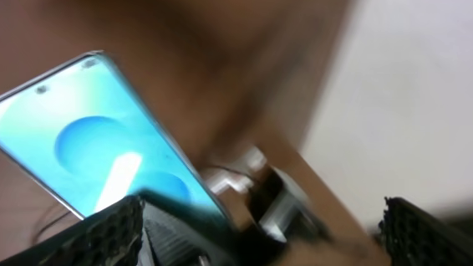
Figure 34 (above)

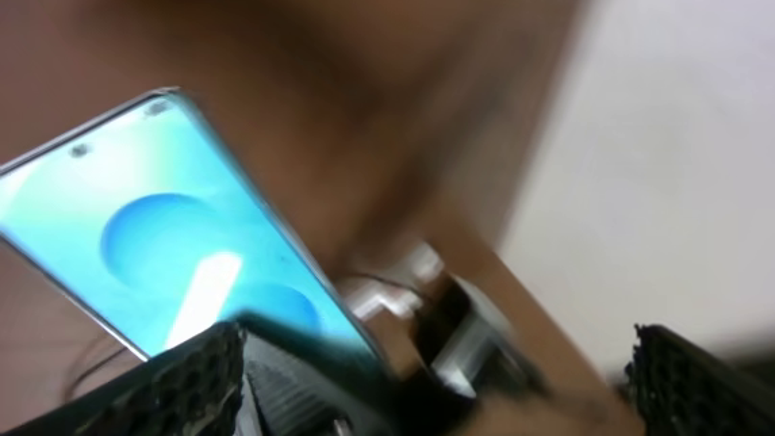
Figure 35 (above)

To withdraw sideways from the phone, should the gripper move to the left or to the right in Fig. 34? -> right
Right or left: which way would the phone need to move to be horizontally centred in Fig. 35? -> right
